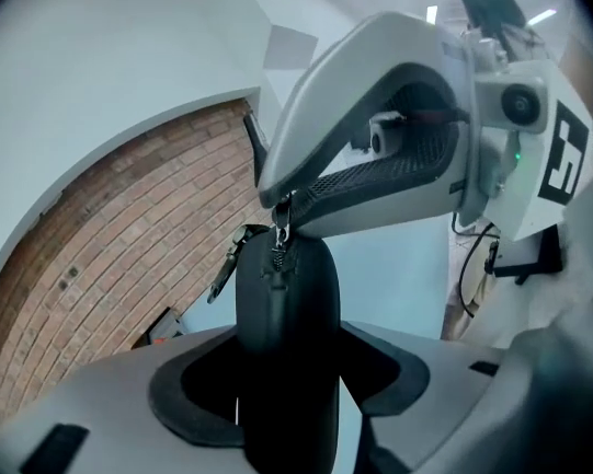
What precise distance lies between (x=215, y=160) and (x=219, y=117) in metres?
0.231

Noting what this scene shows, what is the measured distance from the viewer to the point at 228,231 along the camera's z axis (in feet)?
2.566

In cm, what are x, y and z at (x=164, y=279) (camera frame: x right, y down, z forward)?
(-55.4, 17.7, 57.2)

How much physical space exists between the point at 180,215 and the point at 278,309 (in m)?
0.741

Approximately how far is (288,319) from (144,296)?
30.95 inches

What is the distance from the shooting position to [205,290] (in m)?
0.702

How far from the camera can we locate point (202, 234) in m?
0.689

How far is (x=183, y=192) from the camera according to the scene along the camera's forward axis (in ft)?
2.014

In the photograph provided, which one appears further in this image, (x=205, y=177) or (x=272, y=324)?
(x=205, y=177)

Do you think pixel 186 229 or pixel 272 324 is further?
pixel 186 229

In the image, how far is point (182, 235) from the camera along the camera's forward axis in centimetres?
62.4

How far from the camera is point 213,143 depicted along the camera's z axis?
2.230 ft

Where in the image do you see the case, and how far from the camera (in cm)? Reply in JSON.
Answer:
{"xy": [286, 368], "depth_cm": 6.3}

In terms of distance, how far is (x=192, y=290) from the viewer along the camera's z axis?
65.9 cm

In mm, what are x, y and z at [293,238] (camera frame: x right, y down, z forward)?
(-2, 0, 76)

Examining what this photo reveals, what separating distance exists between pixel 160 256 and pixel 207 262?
21.2 cm

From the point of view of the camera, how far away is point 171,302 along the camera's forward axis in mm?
587
